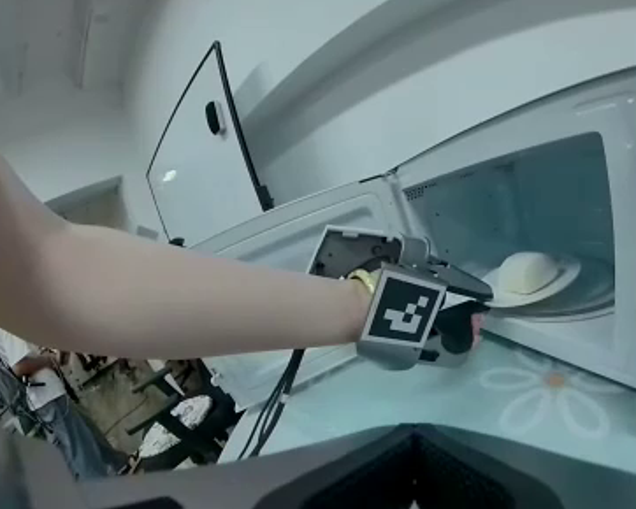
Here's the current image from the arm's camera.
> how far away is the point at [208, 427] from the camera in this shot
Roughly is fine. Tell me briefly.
Around 87 cm.
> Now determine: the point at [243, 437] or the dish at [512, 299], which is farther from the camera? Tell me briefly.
The point at [243, 437] is deeper.
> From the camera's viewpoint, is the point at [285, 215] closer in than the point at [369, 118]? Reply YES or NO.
YES
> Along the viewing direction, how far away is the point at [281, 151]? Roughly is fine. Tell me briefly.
Somewhere near 119 cm.
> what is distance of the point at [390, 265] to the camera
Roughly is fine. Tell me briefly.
The depth is 17 cm.
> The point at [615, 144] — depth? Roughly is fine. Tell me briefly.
It's roughly 9 cm from the lens.
